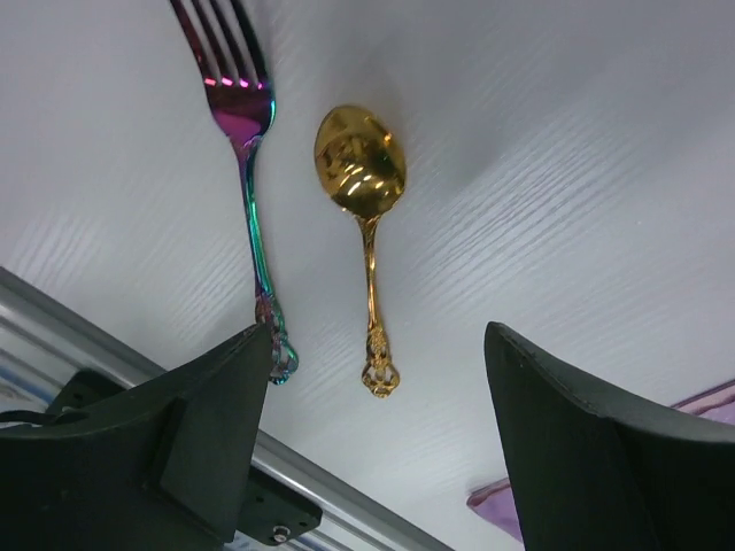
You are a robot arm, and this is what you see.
> Quick one: point (265, 402) nearer the lens than point (629, 226)?
No
> Quick one: point (111, 117) nearer the lens than point (153, 241)?
Yes
> Quick one: point (501, 483) nearer the lens than point (440, 386)?
No
> Depth estimate for point (558, 347), please. I need it in cm.
21.8
> Straight-line distance, point (440, 386) to point (153, 241) in cm?
16.5
